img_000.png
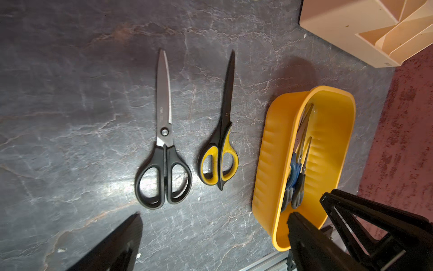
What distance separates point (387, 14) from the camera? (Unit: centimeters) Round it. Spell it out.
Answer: Eighteen centimetres.
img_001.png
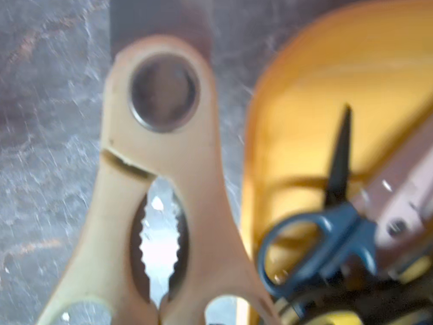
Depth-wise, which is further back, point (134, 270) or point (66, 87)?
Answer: Point (66, 87).
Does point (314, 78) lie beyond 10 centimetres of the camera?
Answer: Yes.
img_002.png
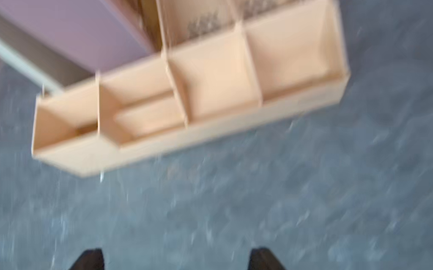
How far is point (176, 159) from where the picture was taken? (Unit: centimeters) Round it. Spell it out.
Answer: Thirty-five centimetres.
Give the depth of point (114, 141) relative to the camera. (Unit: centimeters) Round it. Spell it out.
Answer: Thirty centimetres.
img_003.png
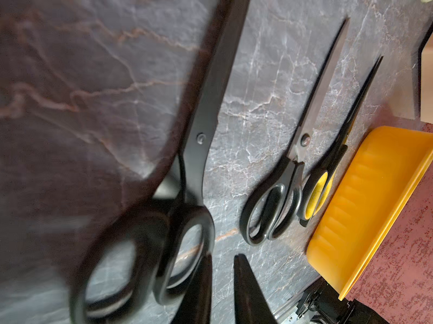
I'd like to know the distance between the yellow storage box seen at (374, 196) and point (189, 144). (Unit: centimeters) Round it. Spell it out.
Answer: Twenty-five centimetres.
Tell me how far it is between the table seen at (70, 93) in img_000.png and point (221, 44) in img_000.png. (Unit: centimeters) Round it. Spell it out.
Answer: Seventeen centimetres.
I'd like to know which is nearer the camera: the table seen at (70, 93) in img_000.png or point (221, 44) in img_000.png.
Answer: The table seen at (70, 93) in img_000.png.
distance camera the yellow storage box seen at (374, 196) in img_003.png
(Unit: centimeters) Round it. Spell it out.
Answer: Twenty-one centimetres.
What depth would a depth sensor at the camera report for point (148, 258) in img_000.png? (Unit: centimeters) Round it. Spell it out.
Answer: Twenty-one centimetres.
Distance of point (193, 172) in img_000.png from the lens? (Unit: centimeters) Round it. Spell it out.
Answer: Twenty-one centimetres.
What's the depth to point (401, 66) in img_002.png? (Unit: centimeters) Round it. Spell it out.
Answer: Thirty-four centimetres.
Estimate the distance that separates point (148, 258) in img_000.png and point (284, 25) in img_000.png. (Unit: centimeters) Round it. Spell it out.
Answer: Thirty-seven centimetres.
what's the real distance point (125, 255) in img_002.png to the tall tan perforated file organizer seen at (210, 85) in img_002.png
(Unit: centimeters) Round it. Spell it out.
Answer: Twenty centimetres.
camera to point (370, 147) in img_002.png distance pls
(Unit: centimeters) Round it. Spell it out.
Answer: Thirty-one centimetres.
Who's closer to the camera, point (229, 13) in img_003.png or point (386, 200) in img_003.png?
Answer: Point (229, 13) in img_003.png.
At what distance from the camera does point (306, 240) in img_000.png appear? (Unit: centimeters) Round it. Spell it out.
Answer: Eight centimetres.
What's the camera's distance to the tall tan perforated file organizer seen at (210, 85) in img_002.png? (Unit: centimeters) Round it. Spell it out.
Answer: Thirty-three centimetres.
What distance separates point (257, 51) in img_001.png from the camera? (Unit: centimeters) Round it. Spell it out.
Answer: Twenty-one centimetres.
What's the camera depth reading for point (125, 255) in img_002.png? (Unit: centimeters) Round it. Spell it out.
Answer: Thirty-two centimetres.
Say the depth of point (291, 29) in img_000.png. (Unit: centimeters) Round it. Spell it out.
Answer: Twenty-four centimetres.
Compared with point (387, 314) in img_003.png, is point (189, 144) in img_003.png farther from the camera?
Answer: No.
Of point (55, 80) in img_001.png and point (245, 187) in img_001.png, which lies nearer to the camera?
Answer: Point (245, 187) in img_001.png.
